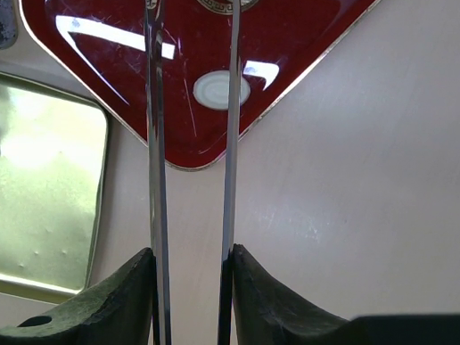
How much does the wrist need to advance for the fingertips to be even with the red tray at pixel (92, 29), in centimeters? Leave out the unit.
16.4
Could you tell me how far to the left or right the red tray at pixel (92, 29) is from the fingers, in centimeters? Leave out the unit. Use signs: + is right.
-7.1
